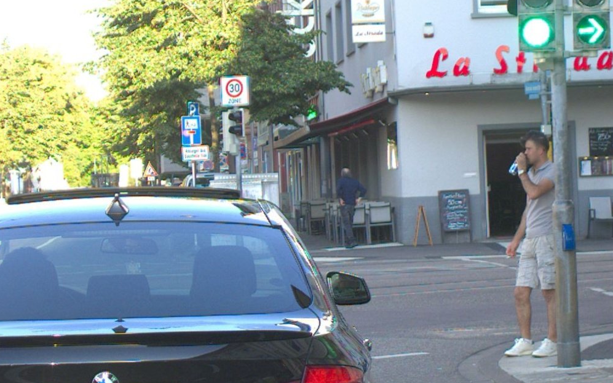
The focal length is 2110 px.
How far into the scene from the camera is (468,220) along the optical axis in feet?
146

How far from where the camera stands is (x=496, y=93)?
44535 mm

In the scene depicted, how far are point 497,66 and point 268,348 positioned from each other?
38790 millimetres

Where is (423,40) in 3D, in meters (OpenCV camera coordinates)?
(2.46, -3.15, 44.51)

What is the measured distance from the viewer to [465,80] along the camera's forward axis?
4454cm

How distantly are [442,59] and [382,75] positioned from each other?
20.3ft

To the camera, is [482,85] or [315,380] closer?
[315,380]

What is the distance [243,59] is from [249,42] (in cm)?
103

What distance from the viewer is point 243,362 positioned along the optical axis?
618 centimetres

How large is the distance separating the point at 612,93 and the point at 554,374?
1181 inches

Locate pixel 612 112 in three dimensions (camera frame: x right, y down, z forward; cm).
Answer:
(643, -164, 4472)

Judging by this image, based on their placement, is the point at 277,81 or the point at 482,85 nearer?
the point at 482,85

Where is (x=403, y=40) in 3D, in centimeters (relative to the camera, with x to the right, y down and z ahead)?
(204, -318, 4470)

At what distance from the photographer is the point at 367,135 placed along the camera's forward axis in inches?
2190

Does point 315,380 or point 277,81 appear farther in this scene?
point 277,81

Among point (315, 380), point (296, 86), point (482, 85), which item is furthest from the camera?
point (296, 86)

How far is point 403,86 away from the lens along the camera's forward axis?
155ft

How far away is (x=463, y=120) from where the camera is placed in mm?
44534

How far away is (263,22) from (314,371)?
138 feet

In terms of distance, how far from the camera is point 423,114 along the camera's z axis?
4452 centimetres

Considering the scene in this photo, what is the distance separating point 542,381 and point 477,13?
30.3 metres

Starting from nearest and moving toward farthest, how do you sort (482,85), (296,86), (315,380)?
1. (315,380)
2. (482,85)
3. (296,86)

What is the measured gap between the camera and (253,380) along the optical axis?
242 inches
